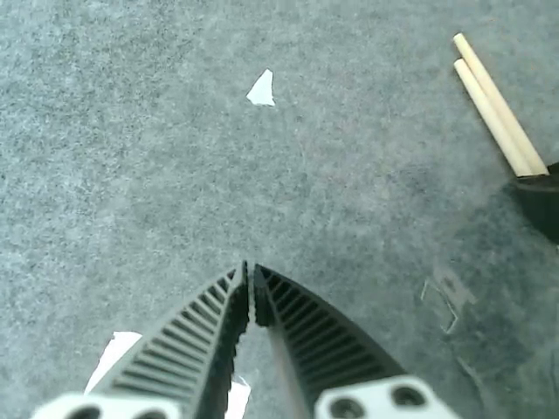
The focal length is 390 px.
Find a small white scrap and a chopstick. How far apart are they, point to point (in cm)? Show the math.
Small white scrap: at (258, 95), depth ≈ 19.6 cm
Chopstick: at (517, 143), depth ≈ 17.9 cm
Difference across the image ≈ 12.1 cm
Depth difference = 19.6 − 17.9 = 1.7 cm
Straight-line distance = √(difference across the image² + depth difference²) = √(12.1² + 1.7²) = 12.2 cm
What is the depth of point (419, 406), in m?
0.073
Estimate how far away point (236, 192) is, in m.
0.185
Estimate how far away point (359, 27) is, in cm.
20.0
